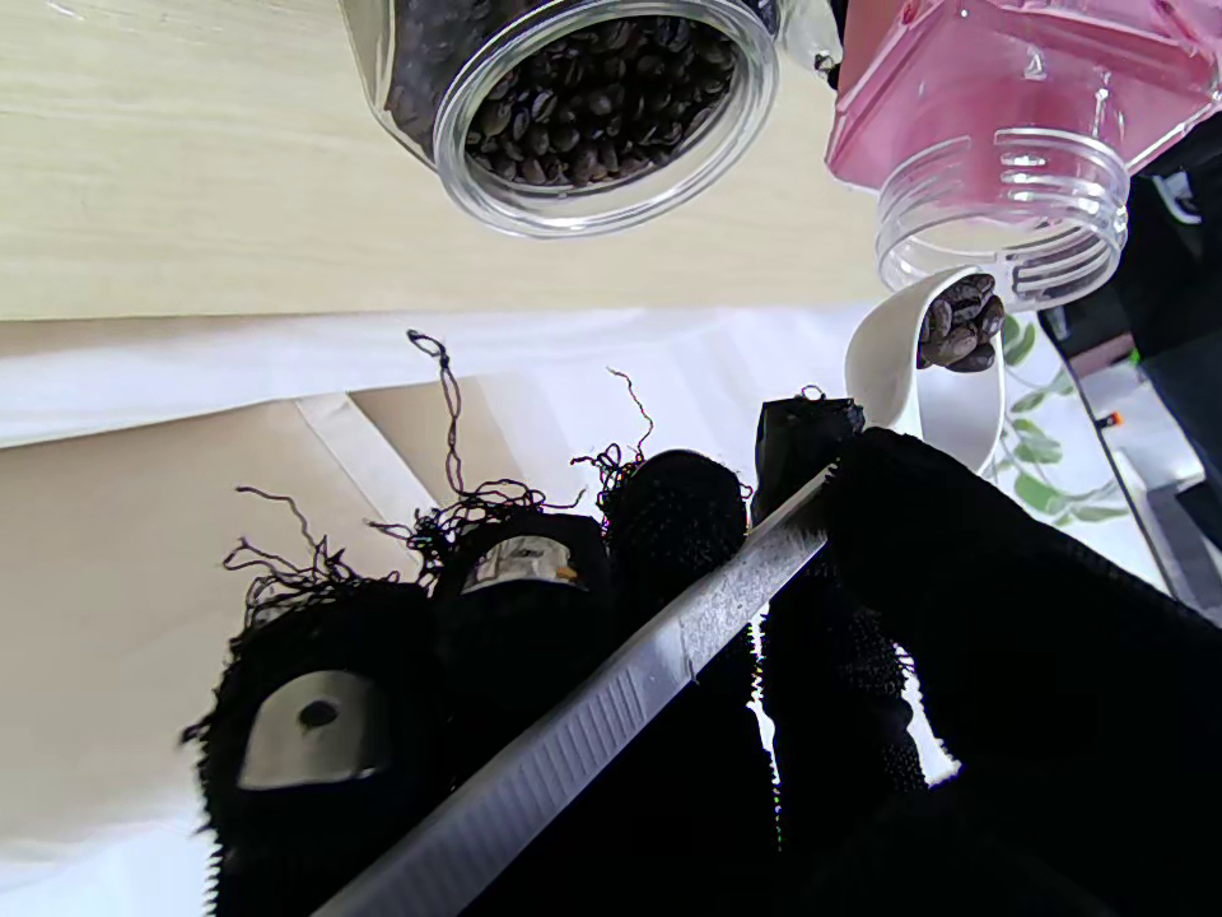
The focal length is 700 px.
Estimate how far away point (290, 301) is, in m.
0.456
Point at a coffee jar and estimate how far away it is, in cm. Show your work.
Position in the image: (579, 106)
Edge pixels: (377, 119), (764, 119)
Apparent size = 764 − 377 = 387 px
True size ≈ 10.7 cm
Distance from the camera = focal length × true size / apparent size = 700 × 10.7 / 387 = 19.4 cm
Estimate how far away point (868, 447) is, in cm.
9.6
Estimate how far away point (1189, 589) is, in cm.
275.6
